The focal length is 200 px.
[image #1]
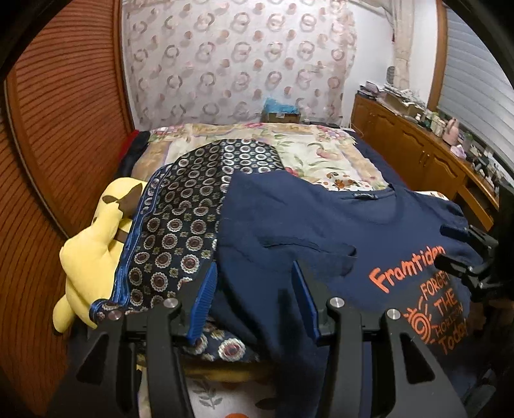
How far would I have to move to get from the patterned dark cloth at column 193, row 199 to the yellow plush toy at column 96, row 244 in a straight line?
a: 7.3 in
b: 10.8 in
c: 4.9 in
b
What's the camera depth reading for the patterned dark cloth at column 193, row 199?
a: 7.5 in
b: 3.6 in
a
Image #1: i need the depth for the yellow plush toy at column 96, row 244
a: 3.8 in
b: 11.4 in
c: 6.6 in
b
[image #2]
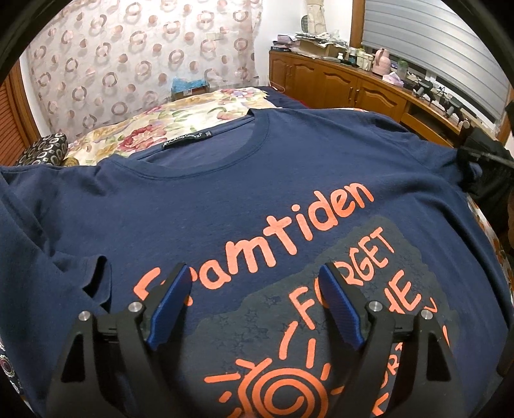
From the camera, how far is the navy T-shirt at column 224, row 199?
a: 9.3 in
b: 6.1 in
b
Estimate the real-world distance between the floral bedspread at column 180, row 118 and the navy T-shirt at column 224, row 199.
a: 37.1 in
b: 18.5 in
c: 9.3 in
a
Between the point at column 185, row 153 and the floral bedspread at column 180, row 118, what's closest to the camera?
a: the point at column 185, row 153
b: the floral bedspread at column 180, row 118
a
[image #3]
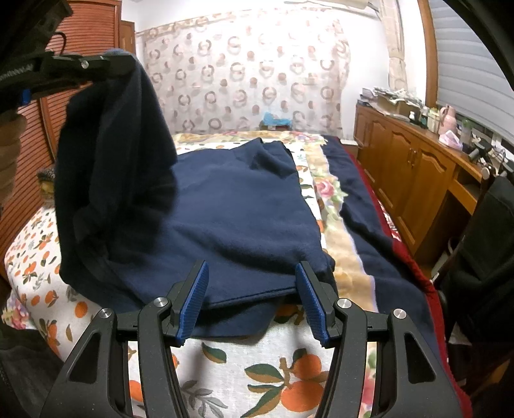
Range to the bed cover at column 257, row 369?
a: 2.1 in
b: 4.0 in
b
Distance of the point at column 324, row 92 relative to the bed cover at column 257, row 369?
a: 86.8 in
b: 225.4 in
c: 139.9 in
a
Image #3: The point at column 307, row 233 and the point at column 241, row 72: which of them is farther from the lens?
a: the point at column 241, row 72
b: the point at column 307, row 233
a
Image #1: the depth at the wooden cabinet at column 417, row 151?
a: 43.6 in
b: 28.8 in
a
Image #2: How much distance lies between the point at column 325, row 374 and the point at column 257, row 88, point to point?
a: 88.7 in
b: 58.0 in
b
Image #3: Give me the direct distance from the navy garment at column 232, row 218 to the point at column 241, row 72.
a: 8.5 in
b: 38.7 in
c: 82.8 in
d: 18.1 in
c
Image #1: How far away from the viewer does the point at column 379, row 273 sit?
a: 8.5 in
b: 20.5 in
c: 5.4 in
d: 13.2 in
a
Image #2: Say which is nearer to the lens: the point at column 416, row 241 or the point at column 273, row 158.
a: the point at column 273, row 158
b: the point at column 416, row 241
b
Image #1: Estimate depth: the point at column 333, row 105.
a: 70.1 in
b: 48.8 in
a
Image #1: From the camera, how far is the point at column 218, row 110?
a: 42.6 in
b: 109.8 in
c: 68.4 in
c
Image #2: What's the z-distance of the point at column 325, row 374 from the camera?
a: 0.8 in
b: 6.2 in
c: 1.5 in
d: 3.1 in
d
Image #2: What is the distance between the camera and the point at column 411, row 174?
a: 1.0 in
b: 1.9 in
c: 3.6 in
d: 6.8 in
d
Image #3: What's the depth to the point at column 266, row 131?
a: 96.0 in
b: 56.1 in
b
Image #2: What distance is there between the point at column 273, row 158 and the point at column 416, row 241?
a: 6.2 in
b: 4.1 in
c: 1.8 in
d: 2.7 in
a
